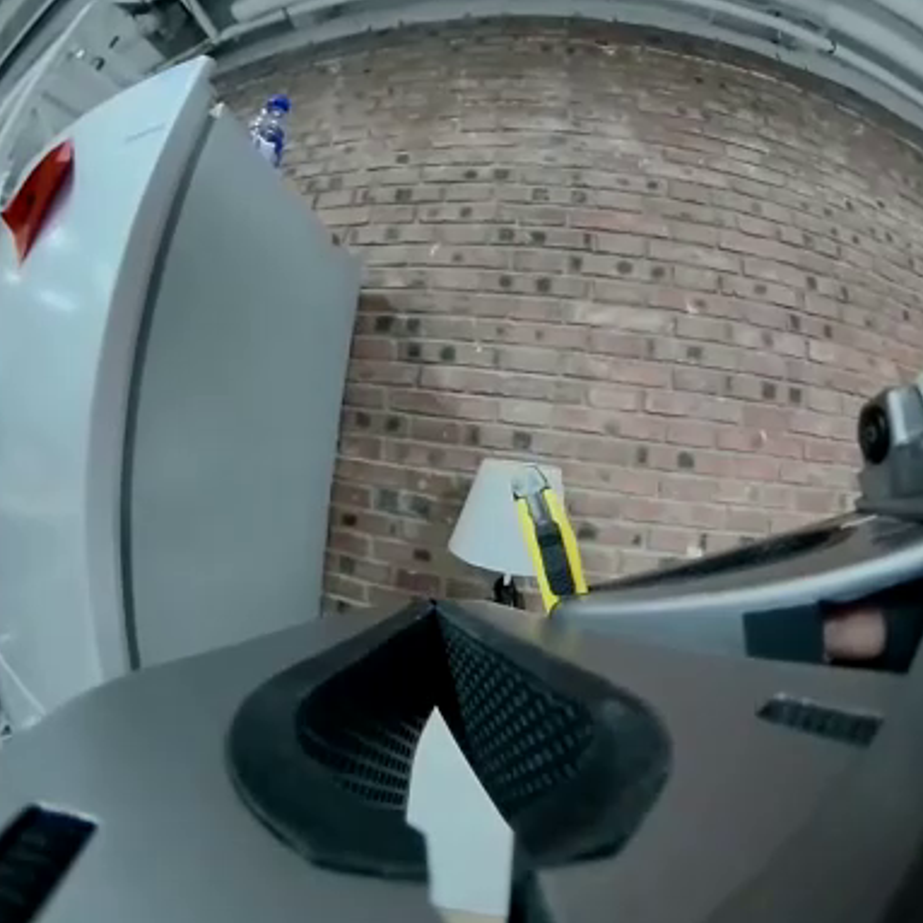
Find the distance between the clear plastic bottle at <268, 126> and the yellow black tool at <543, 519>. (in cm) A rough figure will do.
about 73 centimetres

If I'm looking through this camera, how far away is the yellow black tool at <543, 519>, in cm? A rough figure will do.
about 12 centimetres

